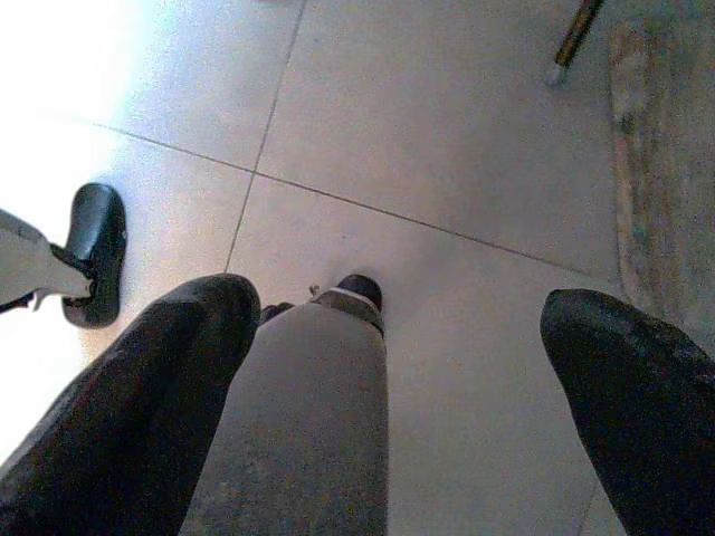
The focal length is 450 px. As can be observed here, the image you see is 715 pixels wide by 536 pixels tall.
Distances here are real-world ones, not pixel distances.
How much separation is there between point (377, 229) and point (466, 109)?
188 mm

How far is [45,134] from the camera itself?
0.583m

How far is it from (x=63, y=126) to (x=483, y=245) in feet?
1.842

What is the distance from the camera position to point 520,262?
576mm

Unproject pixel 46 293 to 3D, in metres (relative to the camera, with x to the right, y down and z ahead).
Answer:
(-0.307, 0.030, 0.444)

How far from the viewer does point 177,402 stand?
2.62 inches

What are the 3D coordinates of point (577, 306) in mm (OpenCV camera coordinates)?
(42, 9, 87)

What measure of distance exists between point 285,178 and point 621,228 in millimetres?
436

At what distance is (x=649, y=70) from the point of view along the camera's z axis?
0.560m

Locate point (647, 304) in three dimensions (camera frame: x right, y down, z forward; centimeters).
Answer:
(36.8, 5.3, 57.1)

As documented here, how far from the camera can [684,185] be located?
0.567 m

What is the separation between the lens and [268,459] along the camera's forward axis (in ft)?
0.316

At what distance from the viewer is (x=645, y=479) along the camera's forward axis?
2.72 inches

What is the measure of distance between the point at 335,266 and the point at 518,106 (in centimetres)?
30.7

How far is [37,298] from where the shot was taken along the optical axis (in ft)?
1.435

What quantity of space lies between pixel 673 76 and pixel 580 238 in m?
0.227

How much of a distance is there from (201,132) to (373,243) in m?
0.263

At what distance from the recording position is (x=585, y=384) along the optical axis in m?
0.084
